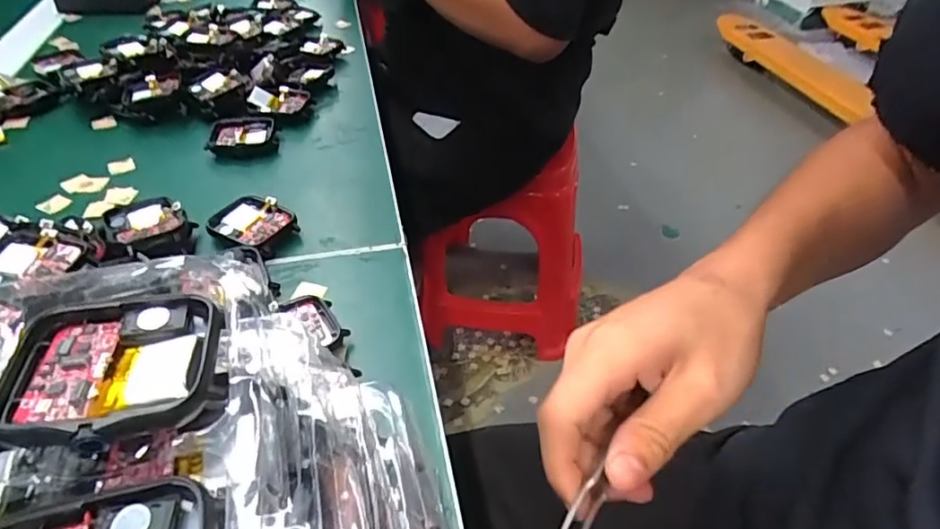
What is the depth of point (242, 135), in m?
0.391
